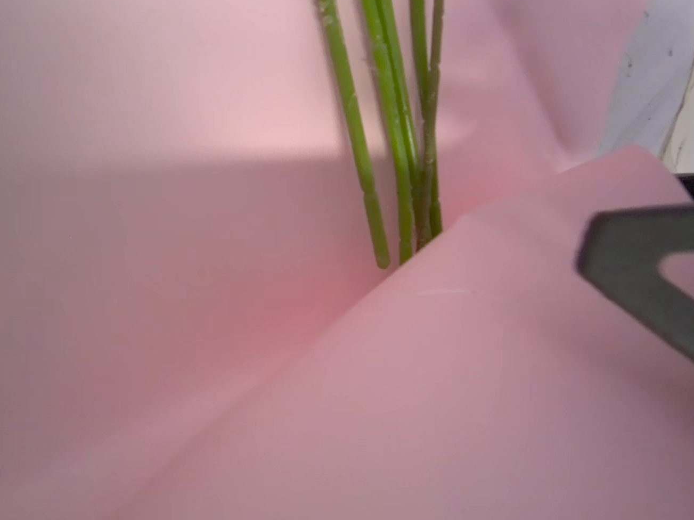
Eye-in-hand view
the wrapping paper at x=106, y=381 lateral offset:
63mm to the left
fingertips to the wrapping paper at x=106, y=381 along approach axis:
17mm
